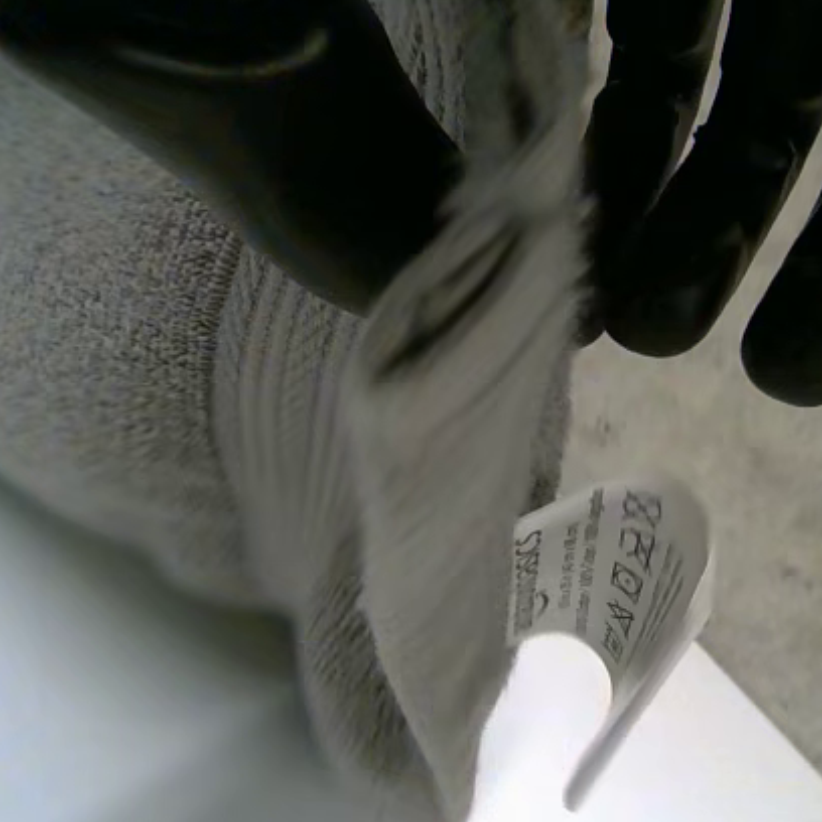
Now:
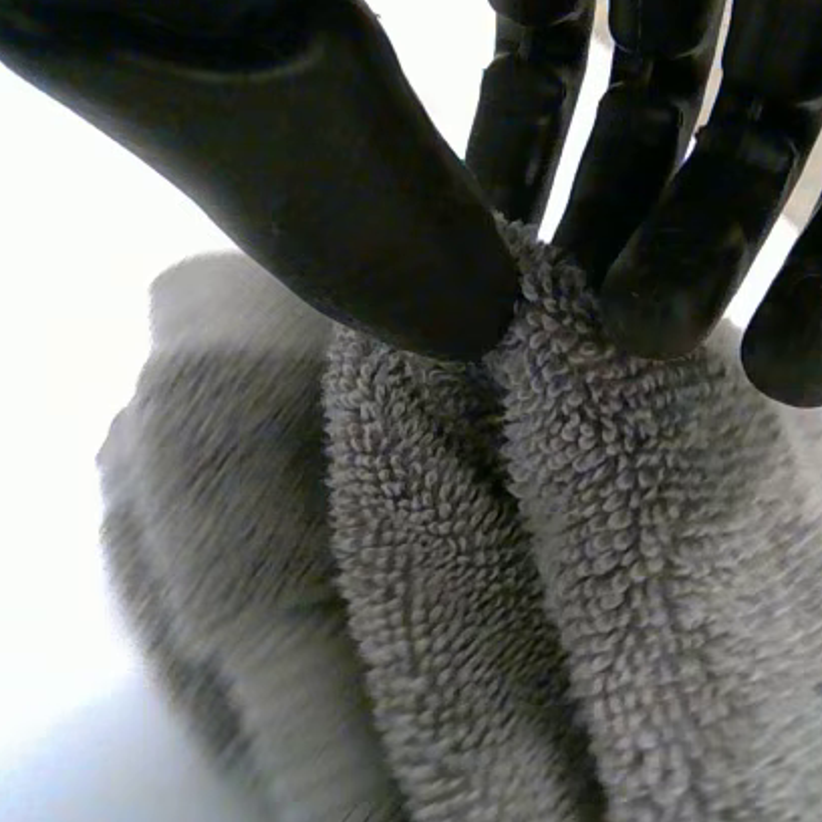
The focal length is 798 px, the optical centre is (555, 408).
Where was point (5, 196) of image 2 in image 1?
out of view
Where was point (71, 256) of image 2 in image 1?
out of view
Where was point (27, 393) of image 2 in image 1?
out of view
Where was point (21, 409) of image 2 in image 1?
out of view
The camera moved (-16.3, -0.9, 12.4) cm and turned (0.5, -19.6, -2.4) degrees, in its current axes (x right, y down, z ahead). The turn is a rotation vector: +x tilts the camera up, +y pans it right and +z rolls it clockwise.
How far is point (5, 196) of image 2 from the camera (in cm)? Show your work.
Same point in image 1: out of view, so can't triangulate
Depth: about 31.0 cm
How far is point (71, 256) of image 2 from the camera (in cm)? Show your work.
Same point in image 1: out of view, so can't triangulate
Depth: about 30.5 cm
